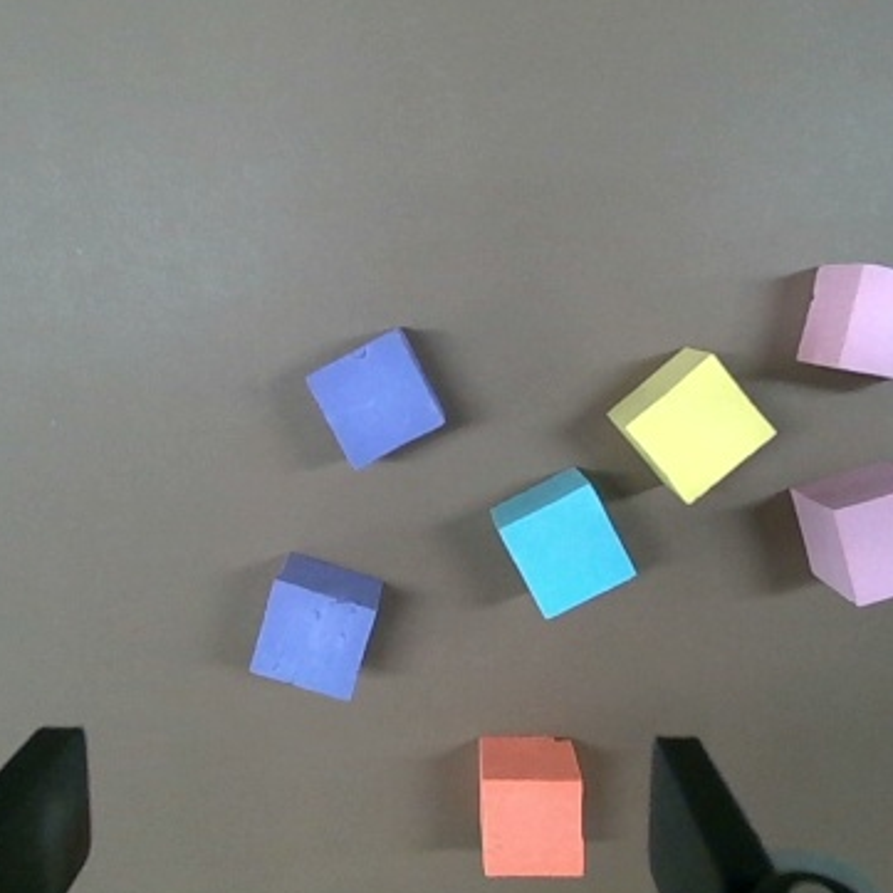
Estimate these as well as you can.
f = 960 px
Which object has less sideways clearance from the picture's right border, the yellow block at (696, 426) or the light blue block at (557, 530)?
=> the yellow block
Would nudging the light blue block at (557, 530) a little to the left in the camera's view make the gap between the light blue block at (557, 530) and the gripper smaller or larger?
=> smaller
